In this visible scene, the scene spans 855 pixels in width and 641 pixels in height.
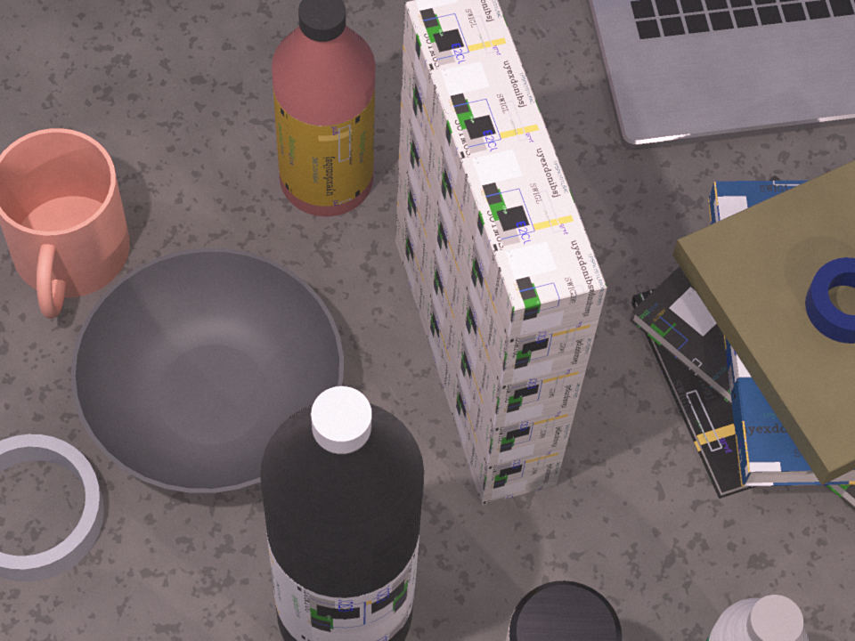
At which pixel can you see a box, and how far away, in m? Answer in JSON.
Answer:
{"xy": [492, 246], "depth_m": 1.005}

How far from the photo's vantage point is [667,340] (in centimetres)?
127.3

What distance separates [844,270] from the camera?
1.224m

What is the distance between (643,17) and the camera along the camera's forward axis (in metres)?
1.412

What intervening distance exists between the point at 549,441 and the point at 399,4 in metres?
0.419

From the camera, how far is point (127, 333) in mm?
1268

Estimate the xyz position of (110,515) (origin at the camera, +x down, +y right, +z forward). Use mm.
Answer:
(129, -209, 1229)

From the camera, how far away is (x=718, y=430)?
49.58 inches

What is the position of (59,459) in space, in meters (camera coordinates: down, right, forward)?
(0.093, -0.244, 1.235)

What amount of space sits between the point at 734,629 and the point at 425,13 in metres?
0.399

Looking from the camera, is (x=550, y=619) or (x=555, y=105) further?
(x=555, y=105)

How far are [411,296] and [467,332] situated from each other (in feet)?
0.584

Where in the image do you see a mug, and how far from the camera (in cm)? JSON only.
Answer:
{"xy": [60, 198], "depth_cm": 133.3}

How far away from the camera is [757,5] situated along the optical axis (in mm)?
1422

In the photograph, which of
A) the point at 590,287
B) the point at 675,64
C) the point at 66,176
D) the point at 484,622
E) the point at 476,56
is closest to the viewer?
the point at 590,287

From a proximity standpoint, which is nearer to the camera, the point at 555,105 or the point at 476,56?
the point at 476,56

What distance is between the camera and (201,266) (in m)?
1.275

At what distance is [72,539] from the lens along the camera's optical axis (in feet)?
3.923

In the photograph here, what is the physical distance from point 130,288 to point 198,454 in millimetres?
123
